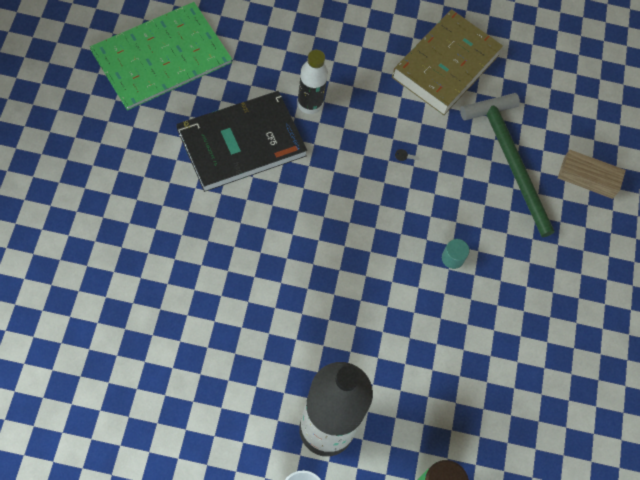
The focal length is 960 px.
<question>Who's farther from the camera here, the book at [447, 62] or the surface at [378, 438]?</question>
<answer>the book at [447, 62]</answer>
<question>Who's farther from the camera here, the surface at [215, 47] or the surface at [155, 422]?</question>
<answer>the surface at [215, 47]</answer>
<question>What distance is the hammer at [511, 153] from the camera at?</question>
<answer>5.8 ft</answer>
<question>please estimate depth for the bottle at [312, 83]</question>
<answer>5.5 ft</answer>
